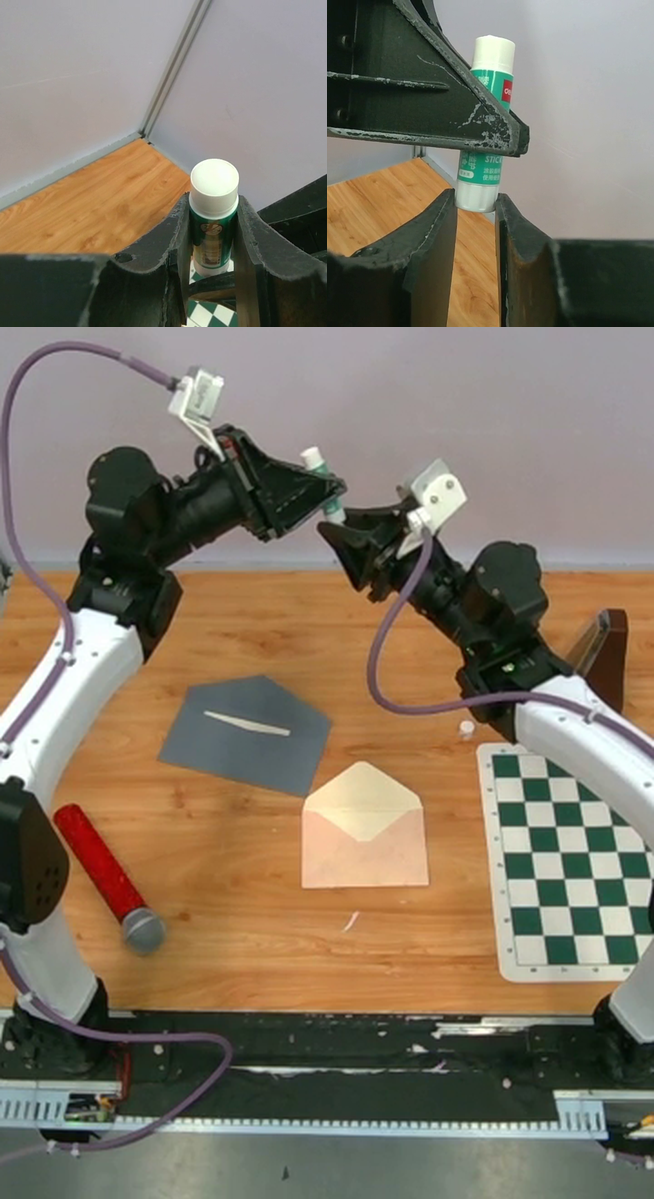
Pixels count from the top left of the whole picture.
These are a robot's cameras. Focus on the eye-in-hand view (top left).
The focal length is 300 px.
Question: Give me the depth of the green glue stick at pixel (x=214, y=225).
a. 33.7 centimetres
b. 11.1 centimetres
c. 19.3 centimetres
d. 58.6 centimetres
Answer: b

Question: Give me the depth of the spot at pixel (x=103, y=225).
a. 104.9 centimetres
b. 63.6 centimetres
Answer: b

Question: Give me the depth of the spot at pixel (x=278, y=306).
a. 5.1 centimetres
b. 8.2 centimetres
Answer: a

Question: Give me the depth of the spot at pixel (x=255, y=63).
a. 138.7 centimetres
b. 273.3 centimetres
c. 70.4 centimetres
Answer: c

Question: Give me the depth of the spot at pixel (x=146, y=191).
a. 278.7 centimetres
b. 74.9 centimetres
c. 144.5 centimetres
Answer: b

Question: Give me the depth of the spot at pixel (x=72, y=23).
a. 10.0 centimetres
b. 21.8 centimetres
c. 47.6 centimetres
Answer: c

